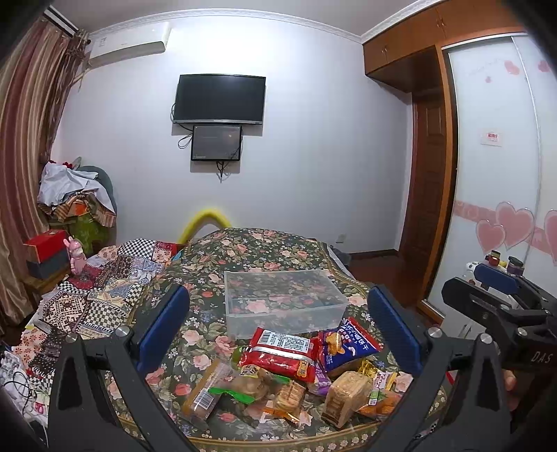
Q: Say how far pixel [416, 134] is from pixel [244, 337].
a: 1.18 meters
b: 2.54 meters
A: b
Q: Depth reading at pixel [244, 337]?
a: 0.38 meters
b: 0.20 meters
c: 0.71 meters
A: a
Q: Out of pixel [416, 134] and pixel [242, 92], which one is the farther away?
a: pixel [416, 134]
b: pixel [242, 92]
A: a
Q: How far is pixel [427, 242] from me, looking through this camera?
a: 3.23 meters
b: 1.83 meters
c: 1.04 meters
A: b
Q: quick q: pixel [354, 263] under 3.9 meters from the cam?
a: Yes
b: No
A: a
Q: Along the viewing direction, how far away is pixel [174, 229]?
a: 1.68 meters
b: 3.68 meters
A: a
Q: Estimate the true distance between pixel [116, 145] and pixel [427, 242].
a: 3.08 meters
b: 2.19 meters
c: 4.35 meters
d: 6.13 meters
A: a
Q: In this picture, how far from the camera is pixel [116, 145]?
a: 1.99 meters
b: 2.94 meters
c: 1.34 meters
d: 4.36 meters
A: c
